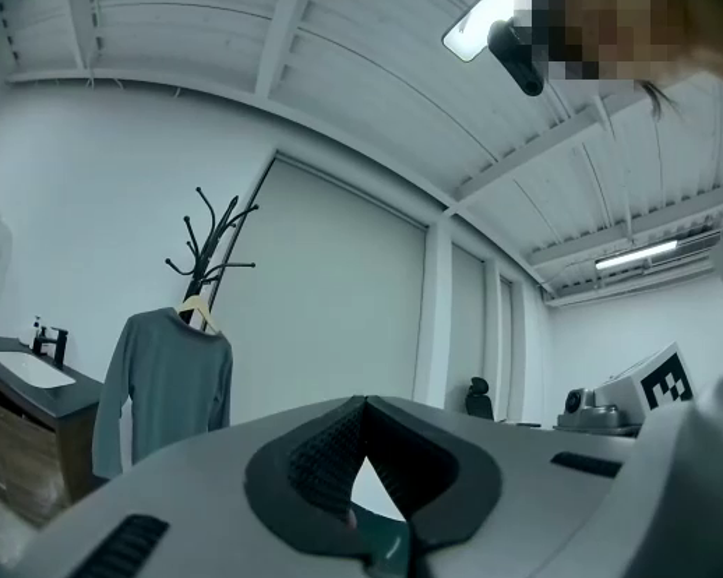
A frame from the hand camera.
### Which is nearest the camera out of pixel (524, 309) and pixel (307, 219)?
pixel (307, 219)

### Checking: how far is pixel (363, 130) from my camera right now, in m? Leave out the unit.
1.53

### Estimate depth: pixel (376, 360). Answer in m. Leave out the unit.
1.55

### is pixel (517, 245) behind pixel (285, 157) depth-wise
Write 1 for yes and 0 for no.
1

